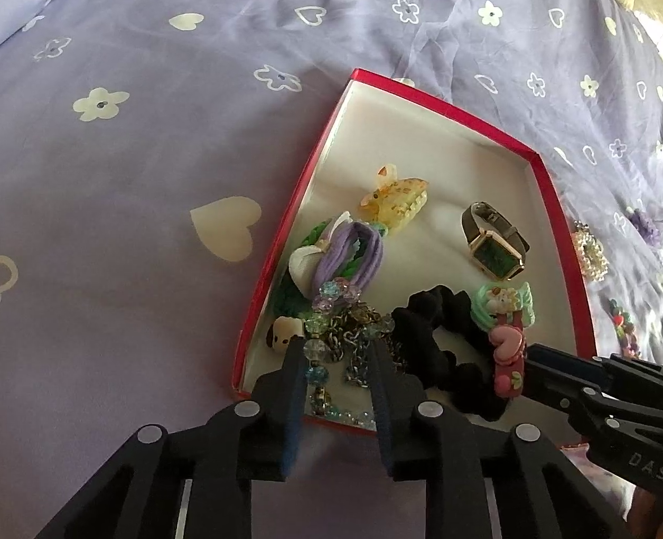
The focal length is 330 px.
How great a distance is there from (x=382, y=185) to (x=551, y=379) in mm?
143

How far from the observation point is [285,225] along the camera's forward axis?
0.489 feet

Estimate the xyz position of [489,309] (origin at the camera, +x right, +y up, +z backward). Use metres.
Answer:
(0.083, -0.021, -0.157)

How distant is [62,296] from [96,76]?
0.193 meters

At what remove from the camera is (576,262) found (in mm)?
202

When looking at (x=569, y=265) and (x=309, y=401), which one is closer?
(x=309, y=401)

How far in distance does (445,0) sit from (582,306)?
0.422 metres

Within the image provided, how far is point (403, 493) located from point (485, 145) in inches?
12.20

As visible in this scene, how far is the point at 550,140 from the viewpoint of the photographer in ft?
1.145

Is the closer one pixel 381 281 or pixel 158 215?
pixel 158 215

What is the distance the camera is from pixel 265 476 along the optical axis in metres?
0.064

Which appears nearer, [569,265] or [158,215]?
[158,215]

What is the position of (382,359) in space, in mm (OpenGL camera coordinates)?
(17, -29, -103)

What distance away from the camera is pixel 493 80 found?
356 millimetres

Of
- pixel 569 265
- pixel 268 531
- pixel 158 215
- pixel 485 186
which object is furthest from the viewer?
pixel 485 186

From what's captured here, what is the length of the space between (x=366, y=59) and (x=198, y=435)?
368 mm

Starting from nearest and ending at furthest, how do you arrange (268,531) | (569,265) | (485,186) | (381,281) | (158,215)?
(268,531) < (158,215) < (381,281) < (569,265) < (485,186)

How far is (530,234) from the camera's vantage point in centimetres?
24.0

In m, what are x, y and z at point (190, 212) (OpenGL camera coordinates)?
(-0.072, 0.029, -0.154)

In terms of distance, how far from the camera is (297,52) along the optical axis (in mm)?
268

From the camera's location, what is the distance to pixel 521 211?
25.4 cm

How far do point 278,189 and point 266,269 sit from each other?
0.216 ft

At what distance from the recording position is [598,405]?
96 mm
